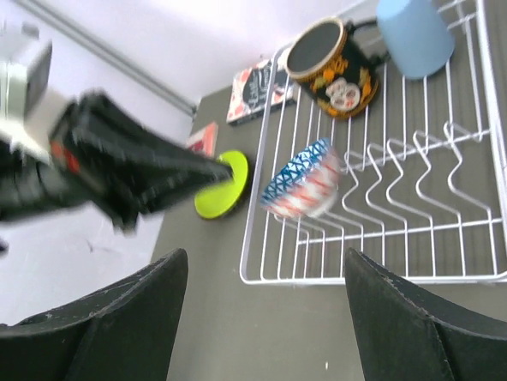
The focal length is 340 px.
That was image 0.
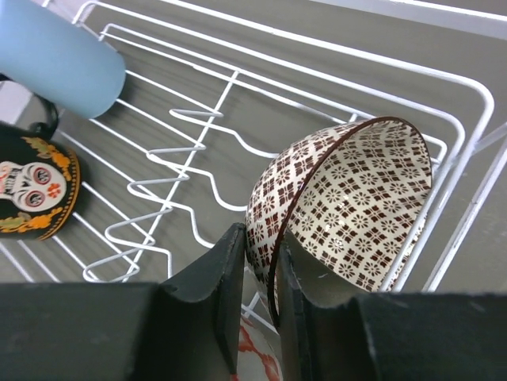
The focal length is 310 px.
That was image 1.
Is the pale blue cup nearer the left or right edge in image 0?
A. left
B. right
B.

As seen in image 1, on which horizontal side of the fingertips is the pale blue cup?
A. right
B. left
B.

